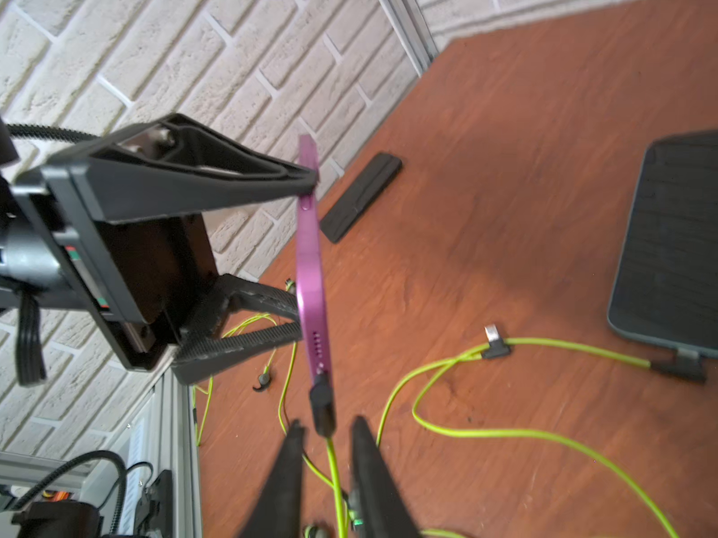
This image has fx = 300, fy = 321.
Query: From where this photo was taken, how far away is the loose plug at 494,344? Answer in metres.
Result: 0.230
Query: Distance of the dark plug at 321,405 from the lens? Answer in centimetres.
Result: 9.9
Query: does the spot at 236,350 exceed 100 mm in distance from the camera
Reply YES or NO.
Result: YES
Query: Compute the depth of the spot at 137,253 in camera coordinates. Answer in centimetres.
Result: 12.1
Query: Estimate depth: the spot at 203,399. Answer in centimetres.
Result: 43.4
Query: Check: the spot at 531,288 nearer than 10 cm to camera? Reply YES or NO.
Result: NO
